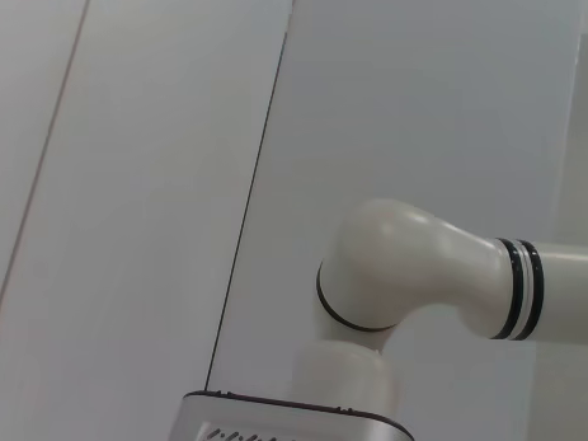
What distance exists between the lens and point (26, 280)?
661 millimetres

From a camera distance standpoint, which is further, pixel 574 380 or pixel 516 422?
pixel 574 380

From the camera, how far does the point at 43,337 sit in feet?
2.257

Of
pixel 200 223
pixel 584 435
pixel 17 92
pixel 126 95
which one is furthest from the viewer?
pixel 584 435

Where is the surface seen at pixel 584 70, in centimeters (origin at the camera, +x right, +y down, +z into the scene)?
(70.0, -36.1, 190.2)

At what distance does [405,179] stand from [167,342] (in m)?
0.358

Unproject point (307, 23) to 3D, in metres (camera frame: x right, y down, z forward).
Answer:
(0.019, -0.273, 1.084)

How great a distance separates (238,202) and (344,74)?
0.226m

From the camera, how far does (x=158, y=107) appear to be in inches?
32.23

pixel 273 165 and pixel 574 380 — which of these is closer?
pixel 273 165

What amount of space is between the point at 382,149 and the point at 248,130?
0.582 ft

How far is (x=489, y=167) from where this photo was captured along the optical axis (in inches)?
37.49

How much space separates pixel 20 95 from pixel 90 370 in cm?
27.9

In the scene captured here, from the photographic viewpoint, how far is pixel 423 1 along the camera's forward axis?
3.425 ft

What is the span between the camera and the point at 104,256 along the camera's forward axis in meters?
0.760

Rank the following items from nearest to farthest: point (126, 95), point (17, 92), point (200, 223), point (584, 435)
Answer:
point (17, 92), point (126, 95), point (200, 223), point (584, 435)

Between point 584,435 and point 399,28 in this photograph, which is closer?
point 399,28

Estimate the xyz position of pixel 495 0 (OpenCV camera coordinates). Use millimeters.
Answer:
(259, -283, 1015)

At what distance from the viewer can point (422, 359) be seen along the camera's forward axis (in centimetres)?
90.3

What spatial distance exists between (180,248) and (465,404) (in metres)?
0.369

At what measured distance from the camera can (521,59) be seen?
98.3cm

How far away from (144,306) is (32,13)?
334 millimetres

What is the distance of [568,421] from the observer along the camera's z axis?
64.78 inches
